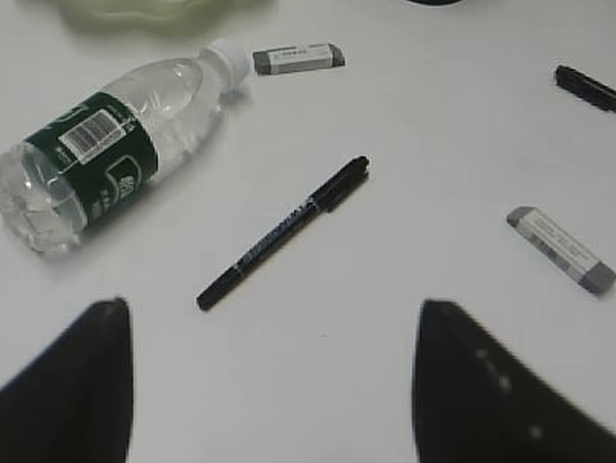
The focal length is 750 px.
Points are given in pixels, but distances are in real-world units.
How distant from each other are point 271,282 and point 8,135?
0.195 m

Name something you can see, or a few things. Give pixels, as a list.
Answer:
- water bottle (117, 144)

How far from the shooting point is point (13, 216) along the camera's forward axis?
0.392 m

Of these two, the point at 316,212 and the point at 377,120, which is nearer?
the point at 316,212

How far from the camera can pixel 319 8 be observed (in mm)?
552

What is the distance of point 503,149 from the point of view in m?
0.483

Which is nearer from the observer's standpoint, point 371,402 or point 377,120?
point 371,402

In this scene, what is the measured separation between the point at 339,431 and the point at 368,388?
2.7cm

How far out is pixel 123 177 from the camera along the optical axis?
403 mm

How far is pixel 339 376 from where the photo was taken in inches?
15.23

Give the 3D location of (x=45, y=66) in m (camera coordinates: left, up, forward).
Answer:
(0.179, 0.112, 0.496)

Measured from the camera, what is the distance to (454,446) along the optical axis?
0.339 ft

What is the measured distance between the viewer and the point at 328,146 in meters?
0.473

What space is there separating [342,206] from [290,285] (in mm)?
63

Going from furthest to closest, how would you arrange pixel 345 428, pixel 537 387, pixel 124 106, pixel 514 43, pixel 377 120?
pixel 514 43 → pixel 377 120 → pixel 124 106 → pixel 345 428 → pixel 537 387

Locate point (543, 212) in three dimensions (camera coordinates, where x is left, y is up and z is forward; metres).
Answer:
(-0.134, 0.012, 0.444)

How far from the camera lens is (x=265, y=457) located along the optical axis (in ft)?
1.186
